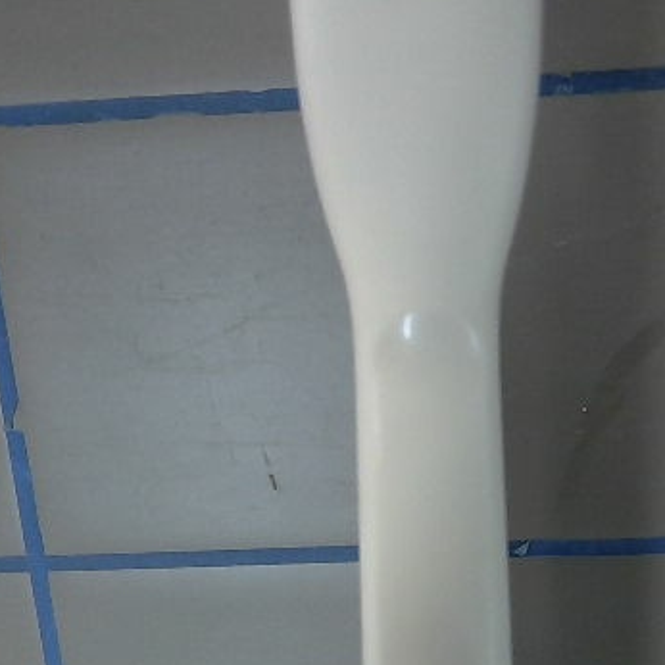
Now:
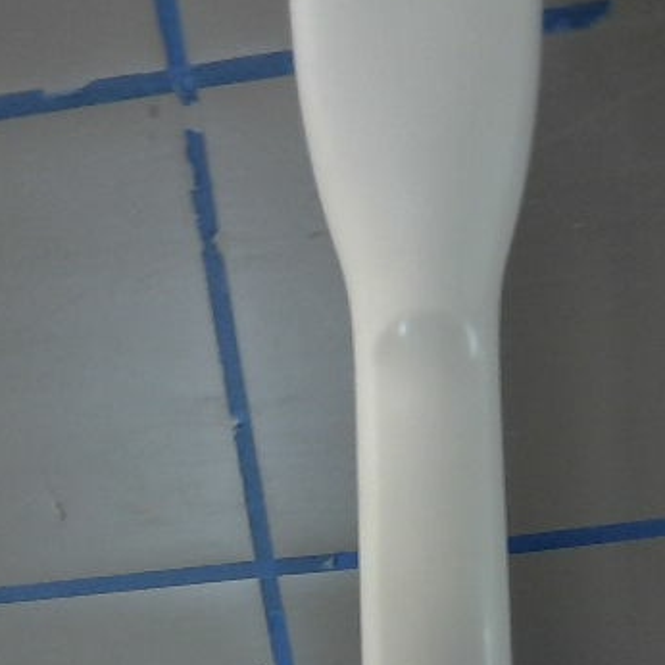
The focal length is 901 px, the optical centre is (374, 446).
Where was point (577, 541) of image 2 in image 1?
out of view
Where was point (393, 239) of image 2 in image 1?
moved
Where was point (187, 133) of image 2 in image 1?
hidden
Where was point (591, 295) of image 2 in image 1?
out of view
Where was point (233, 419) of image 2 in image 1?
hidden
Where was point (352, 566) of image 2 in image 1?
[539, 553]
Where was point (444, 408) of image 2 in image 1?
moved
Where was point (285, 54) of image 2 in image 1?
[557, 76]
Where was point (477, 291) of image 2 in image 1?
moved
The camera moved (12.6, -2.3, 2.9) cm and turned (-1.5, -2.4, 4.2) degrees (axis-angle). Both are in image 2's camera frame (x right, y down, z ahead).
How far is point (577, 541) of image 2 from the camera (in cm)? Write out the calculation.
Same point in image 1: out of view, so can't triangulate
Depth ≈ 44.8 cm
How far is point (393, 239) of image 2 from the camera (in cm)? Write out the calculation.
Same point in image 1: it moved, so can't triangulate
Depth ≈ 14.1 cm
